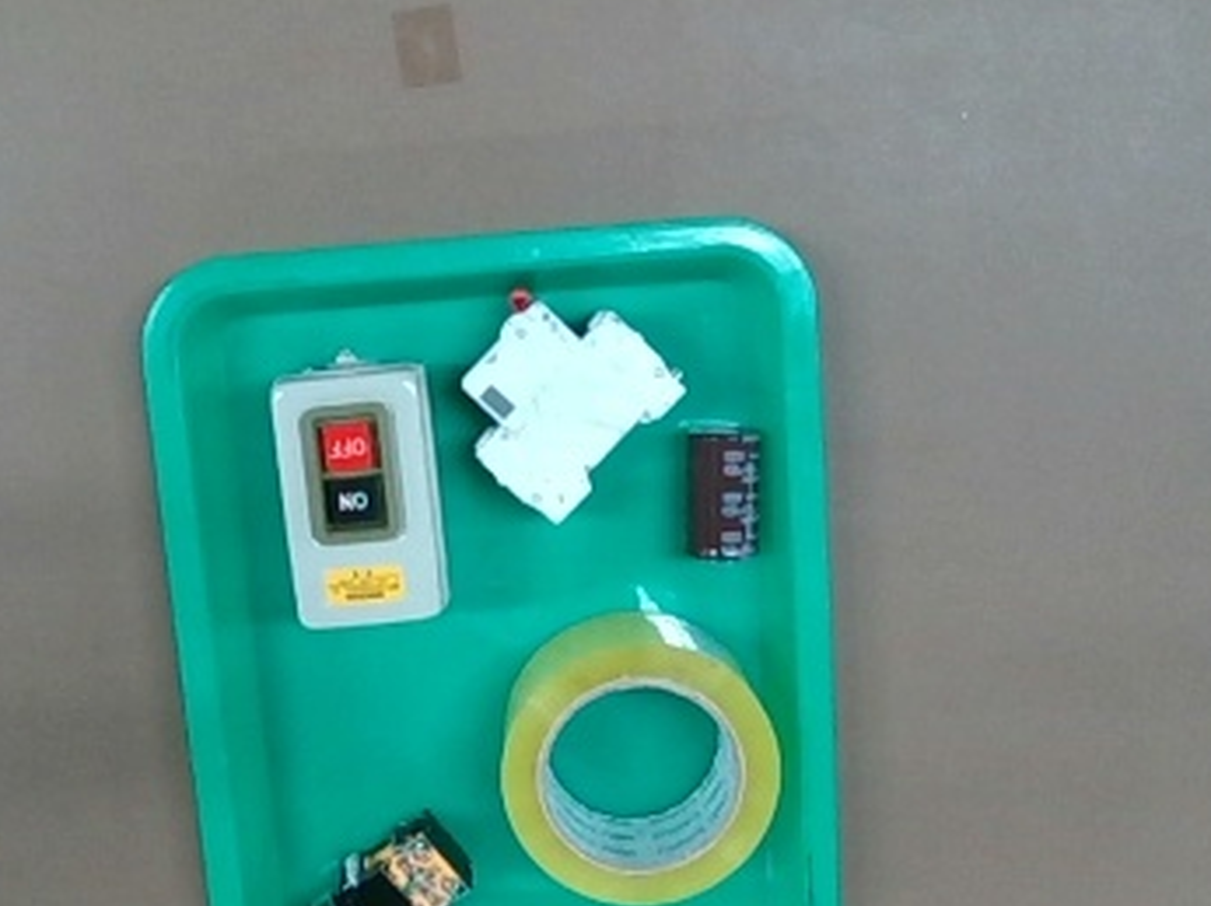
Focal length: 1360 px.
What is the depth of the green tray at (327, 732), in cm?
54.9
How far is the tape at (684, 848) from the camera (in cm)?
54.7
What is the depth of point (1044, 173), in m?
0.543
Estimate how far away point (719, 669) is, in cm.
53.0
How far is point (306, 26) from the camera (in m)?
0.535
